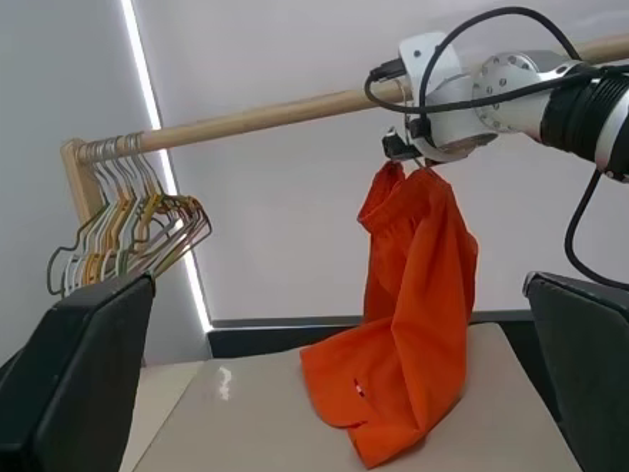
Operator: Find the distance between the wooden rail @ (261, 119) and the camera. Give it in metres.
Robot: about 0.728 metres
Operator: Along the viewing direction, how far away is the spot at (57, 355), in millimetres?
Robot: about 67 millimetres
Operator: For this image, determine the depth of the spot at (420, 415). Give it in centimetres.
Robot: about 49.3 centimetres
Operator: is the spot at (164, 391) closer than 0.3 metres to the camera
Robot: no
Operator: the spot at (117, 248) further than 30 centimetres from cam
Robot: yes
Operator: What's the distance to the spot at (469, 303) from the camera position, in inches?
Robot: about 23.6 inches
